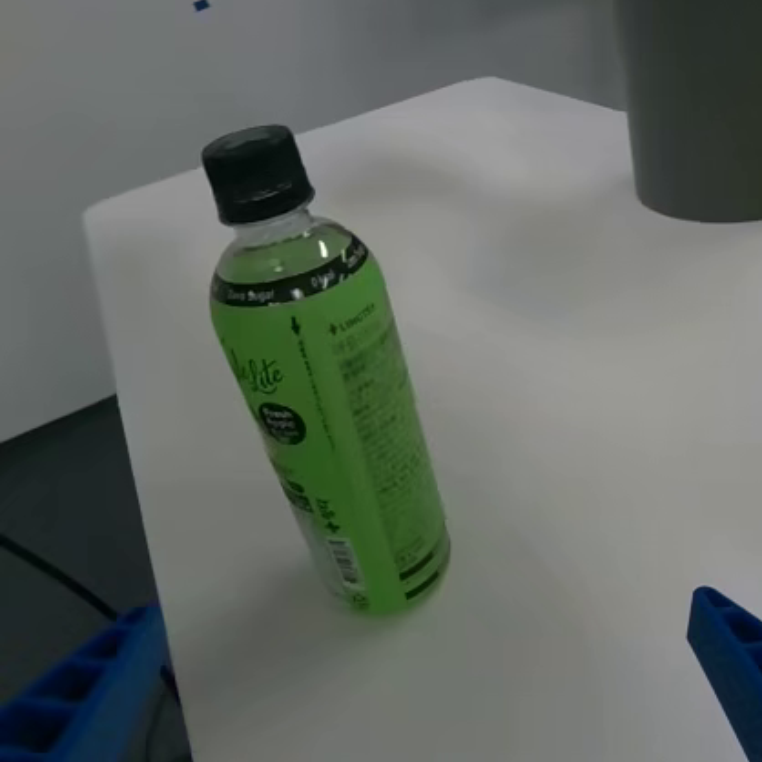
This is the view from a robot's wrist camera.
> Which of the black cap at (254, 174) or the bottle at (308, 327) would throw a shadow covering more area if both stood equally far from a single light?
The bottle
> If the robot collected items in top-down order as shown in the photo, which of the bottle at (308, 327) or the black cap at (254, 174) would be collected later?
The bottle
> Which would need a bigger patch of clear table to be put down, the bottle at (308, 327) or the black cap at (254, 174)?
The bottle
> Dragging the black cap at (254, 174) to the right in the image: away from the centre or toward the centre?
Toward the centre
